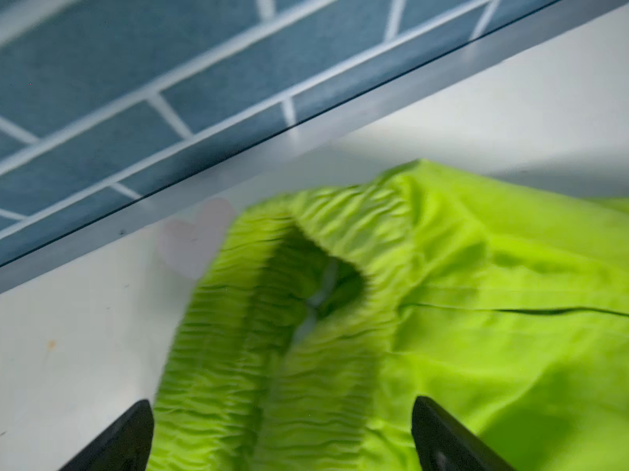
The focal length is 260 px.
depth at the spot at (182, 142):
155 mm
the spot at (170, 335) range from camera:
145 mm
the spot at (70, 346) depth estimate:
147 mm
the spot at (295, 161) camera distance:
173 mm
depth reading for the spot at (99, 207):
168 mm
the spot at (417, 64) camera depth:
183 mm
